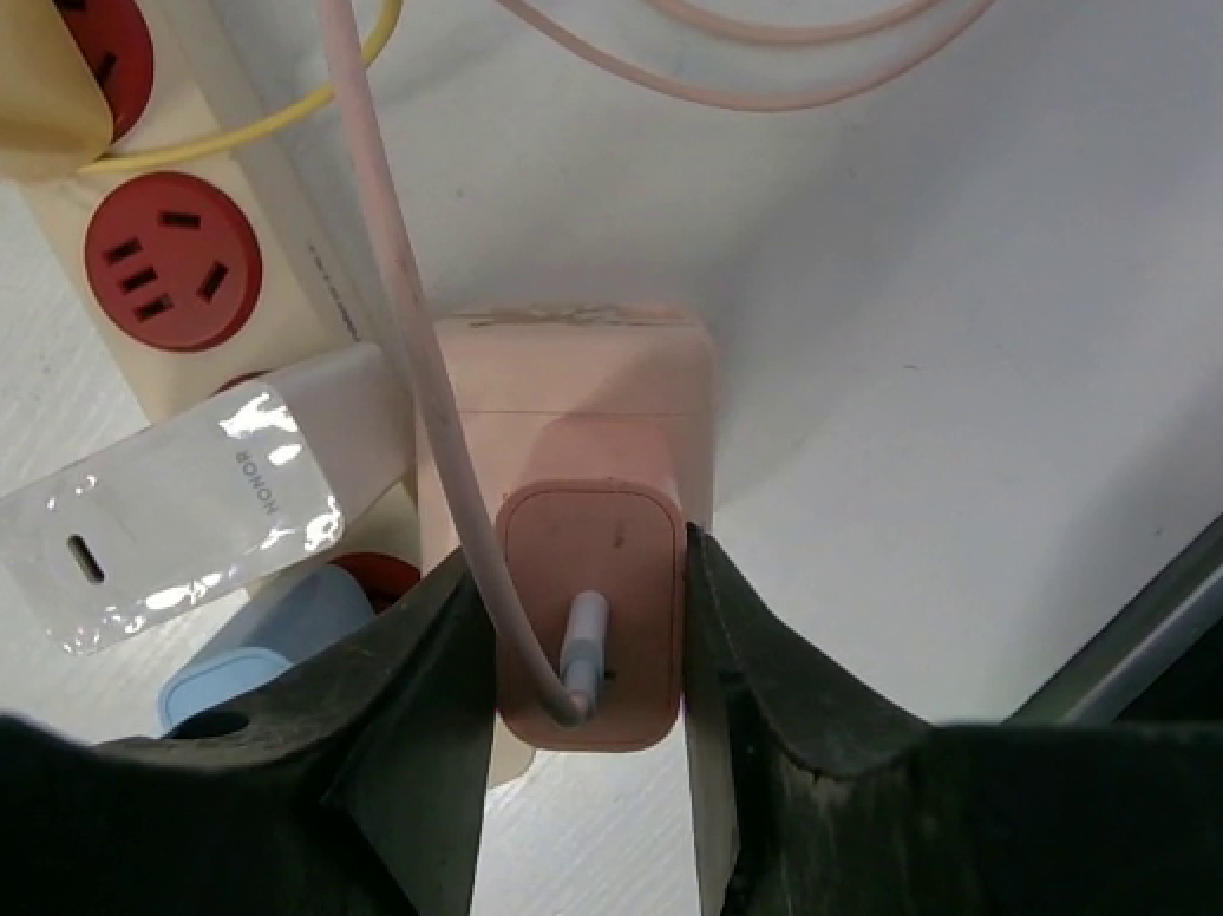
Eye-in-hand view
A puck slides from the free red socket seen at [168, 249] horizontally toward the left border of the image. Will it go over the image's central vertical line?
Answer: no
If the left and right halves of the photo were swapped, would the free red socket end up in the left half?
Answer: no
